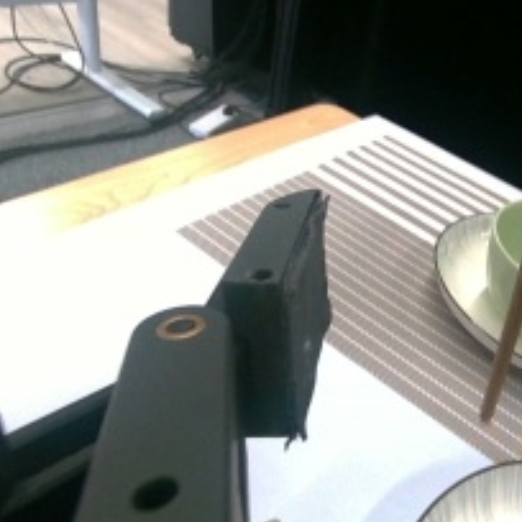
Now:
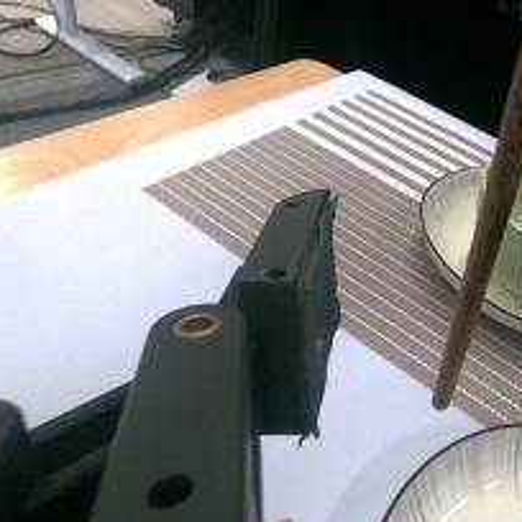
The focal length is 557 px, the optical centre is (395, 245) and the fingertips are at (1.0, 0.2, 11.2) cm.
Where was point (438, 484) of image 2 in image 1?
[452, 516]
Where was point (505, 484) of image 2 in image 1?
[514, 518]
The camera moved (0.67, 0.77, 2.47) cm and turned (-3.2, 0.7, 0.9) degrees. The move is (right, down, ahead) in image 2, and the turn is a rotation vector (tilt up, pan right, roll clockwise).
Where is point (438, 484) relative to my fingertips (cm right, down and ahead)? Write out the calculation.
In image 1: (452, 516)
Lens distortion: small
Corrected for the turn = (452, 516) rotated by (3.2, -0.7, -0.9) degrees = (448, 477)
Shift in x = 448 - 438 = 10 px
Pixels from centre = 448 - 395 = 53 px
Depth = (focal length * move right - pixels from centre * move ahead) / shift = (557 * 0.67 - 53 * 2.47) / 10 = (373.19 - 130.91) / 10 = 242.28 / 10 = 24.2 cm
Right of the camera = (x - centre x) * depth / focal length = (438 - 395) * 24.2 / 557 = 1.9 cm
Down from the camera = (y - centre y) * depth / focal length = (484 - 245) * 24.2 / 557 = 10.4 cm
Offset = (right, down, depth) - fingertips = (1.9, 10.4, 24.2) - (1.0, 0.2, 11.2) = (0.9, 10.2, 13.0) cm
Between the fingers? no
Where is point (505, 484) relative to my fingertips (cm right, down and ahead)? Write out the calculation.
In image 1: (514, 518)
Lens distortion: small
Corrected for the turn = (514, 518) rotated by (3.2, -0.7, -0.9) degrees = (508, 478)
Shift in y = 478 - 484 = -6 px, too small to triangulate
Depth ~ 25.5 cm
Right of the camera ~ 5.1 cm
Down from the camera ~ 11.1 cm
Offset = (right, down, depth) - fingertips = (5.1, 11.1, 25.5) - (1.0, 0.2, 11.2) = (4.1, 10.9, 14.3) cm
Between the fingers? no
